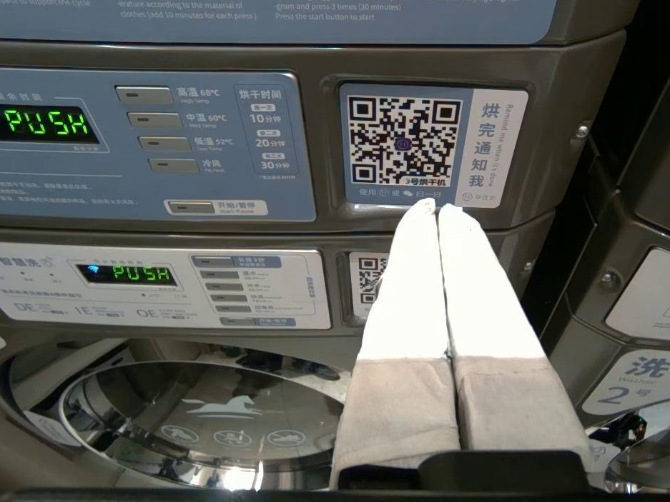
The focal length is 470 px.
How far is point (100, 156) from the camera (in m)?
0.267
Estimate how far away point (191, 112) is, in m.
0.244
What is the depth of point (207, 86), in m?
0.233
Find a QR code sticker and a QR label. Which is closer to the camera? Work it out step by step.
QR code sticker: pixel (404, 128), depth: about 25.9 cm
QR label: pixel (366, 261), depth: about 34.7 cm
Compare the depths: 25.9 < 34.7
Closer: QR code sticker
